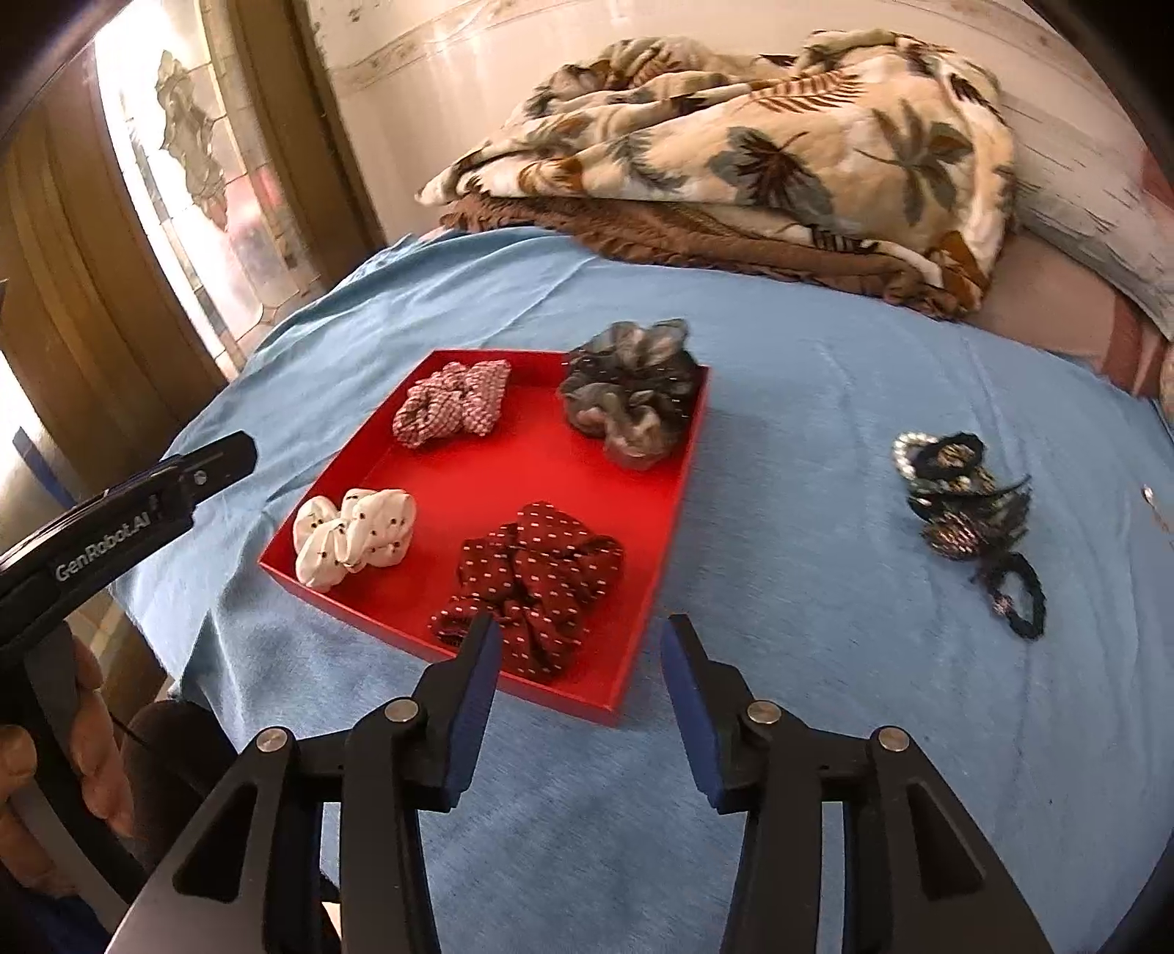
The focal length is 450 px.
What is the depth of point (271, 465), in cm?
36.0
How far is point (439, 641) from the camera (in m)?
0.223
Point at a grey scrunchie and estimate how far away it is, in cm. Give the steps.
Position in the image: (630, 388)
Endpoints: (565, 416), (702, 372)
Apparent size = sqrt((702 - 565)**2 + (416 - 372)**2) = 144 px
Actual size ~ 9.6 cm
Depth = focal length * actual size / apparent size = 450 * 9.6 / 144 = 30.0 cm
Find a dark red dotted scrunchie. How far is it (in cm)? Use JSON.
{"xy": [531, 579], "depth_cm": 20.0}
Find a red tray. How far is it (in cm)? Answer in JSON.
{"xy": [507, 478], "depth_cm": 30.0}
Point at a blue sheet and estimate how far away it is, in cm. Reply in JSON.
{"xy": [843, 660], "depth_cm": 18.9}
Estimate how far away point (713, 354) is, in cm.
36.8
